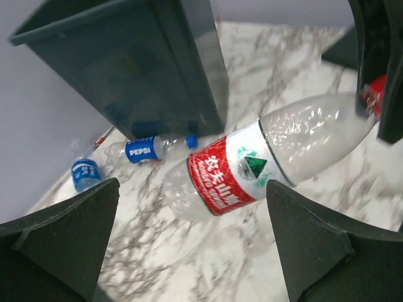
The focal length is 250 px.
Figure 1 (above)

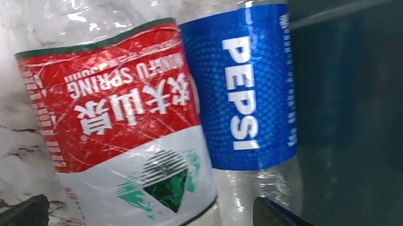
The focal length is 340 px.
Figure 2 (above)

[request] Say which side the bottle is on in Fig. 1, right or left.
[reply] right
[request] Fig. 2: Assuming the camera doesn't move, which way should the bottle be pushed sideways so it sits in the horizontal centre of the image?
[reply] right
